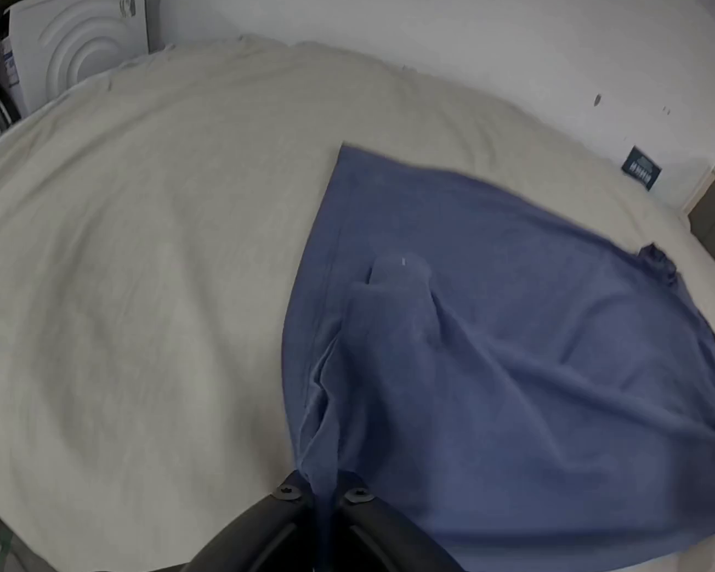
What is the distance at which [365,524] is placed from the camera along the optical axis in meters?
0.06

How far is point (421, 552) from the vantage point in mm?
51

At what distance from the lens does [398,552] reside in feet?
0.17

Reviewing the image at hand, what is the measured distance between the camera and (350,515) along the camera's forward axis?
0.07m

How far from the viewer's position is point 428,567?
0.05 metres

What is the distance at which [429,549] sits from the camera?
53 mm

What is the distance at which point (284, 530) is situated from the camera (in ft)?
0.20

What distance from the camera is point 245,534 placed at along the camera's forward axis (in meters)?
0.05
